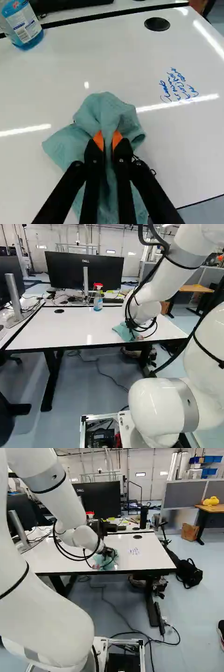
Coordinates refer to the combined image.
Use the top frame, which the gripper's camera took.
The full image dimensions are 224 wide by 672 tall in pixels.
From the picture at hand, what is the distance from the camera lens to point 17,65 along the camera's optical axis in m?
0.333

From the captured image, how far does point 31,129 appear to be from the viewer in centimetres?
24.1

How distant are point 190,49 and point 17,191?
55.7cm

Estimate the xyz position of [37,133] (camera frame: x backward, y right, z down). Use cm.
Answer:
(-23.7, -16.5, 4.8)

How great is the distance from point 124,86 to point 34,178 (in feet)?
0.916

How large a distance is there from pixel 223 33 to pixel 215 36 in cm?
188.6

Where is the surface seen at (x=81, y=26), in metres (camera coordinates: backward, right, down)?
(-0.417, -0.114, -0.316)

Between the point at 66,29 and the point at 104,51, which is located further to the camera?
the point at 66,29

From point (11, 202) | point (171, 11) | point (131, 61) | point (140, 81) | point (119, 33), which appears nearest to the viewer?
point (11, 202)

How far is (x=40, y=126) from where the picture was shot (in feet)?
0.800

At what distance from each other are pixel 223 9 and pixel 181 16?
2548 millimetres

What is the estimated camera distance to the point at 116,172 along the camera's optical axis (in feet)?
0.371

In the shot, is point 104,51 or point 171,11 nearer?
point 104,51

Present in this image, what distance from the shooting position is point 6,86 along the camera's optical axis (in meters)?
0.298

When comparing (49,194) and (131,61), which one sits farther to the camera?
(131,61)

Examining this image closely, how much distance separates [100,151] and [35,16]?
1.555ft

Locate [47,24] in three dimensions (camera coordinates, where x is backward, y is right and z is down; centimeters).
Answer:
(-43.2, -25.2, -34.2)

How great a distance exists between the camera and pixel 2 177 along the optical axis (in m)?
0.197

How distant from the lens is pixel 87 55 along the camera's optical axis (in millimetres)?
348

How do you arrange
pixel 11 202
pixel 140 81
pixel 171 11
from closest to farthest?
1. pixel 11 202
2. pixel 140 81
3. pixel 171 11

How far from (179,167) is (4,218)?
0.324 meters

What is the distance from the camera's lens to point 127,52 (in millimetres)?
350

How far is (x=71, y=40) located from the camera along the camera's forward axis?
383 mm
